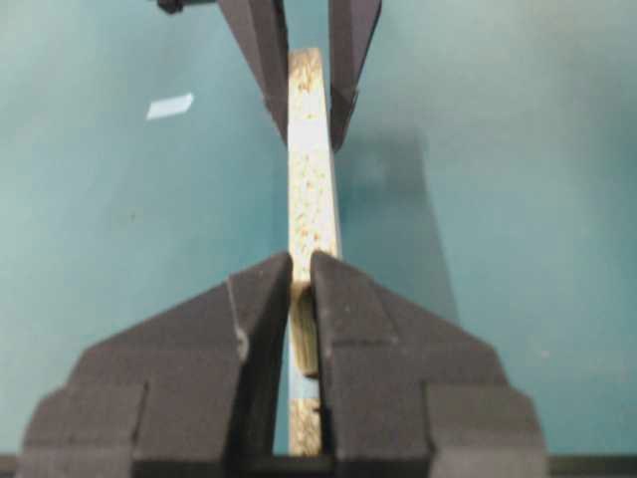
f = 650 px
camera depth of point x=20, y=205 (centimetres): 40.1
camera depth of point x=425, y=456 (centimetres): 7.8
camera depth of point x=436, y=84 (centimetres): 39.1
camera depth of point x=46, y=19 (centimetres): 59.6
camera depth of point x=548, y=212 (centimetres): 28.2
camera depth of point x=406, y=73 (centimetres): 40.8
